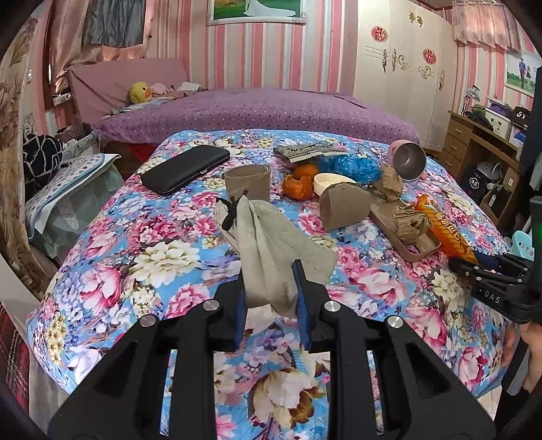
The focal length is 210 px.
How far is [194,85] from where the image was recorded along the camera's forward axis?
7.427 ft

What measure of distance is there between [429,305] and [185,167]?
367 mm

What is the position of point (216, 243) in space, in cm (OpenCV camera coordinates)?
(-5.3, 2.8, 20.2)

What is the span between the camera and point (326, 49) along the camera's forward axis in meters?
2.083

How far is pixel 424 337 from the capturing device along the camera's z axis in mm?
119

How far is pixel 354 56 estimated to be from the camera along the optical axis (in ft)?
5.696

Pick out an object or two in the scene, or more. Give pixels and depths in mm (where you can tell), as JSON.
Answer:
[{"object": "cardboard sleeve", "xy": [247, 183], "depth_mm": 210}, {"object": "black case", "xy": [186, 169], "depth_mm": 304}, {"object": "white bowl", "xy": [330, 181]}, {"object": "grey cloth bag", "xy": [271, 244], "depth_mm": 129}, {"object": "flowered bedspread", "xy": [152, 257], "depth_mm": 178}, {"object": "blue bag", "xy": [352, 166], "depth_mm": 278}]

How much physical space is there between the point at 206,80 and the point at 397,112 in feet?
8.445

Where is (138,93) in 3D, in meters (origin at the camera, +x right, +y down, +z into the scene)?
(-1.129, -1.042, 1.291)

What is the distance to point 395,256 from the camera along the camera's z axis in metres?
0.196

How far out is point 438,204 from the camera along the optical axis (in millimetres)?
280

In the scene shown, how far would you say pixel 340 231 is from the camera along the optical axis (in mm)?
227

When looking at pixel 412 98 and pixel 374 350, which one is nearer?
pixel 374 350

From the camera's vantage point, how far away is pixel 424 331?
123 millimetres

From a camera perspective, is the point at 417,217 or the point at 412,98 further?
the point at 412,98

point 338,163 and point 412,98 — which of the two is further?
point 412,98

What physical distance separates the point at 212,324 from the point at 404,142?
40.6 centimetres

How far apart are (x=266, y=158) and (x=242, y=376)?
1.082 ft
